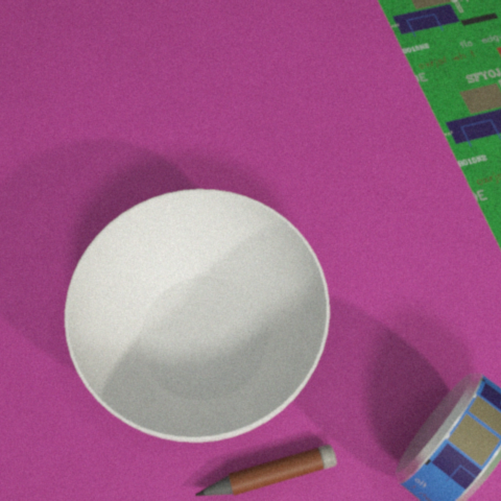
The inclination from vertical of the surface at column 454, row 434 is 75°.
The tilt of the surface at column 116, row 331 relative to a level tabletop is 49°.
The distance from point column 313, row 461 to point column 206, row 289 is 15 centimeters.
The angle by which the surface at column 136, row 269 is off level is 53°.
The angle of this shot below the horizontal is 66°.
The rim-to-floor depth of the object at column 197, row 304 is 7 centimeters.
